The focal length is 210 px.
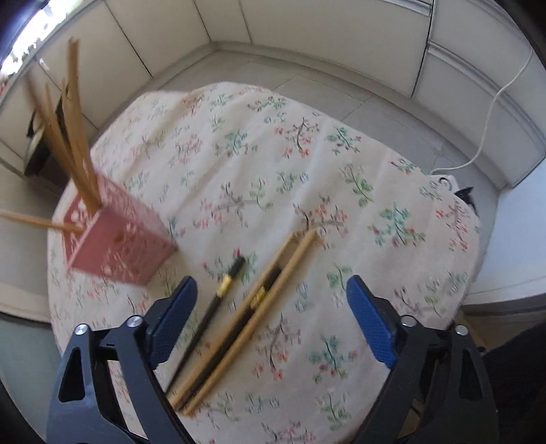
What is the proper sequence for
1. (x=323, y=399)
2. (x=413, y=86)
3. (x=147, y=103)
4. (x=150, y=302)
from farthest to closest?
1. (x=413, y=86)
2. (x=147, y=103)
3. (x=150, y=302)
4. (x=323, y=399)

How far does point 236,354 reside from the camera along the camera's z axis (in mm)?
157

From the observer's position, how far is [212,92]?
11.76 inches

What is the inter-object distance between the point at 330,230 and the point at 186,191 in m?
0.16

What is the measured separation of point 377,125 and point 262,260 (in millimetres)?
577

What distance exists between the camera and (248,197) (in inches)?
8.20

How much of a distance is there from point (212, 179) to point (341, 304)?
181 mm

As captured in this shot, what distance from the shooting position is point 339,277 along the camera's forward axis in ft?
0.55

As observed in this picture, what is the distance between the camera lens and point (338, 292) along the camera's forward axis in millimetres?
162

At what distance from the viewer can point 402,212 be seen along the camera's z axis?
0.17m

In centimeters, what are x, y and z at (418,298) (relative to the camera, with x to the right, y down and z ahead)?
(12.8, 6.6, 14.4)

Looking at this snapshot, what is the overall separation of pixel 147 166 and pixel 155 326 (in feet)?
0.86

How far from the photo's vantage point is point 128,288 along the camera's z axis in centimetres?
19.8

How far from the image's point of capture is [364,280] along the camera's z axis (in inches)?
6.34

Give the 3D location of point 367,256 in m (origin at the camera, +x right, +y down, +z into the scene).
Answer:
(0.081, 0.029, 0.168)

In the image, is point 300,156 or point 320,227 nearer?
point 320,227

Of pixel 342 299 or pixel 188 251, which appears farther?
pixel 188 251

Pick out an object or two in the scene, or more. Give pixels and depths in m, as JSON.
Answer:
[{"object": "loose chopsticks", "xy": [239, 323], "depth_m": 0.164}, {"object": "pink holder", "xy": [116, 236], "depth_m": 0.134}, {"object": "floral tablecloth", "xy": [307, 171], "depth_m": 0.206}]
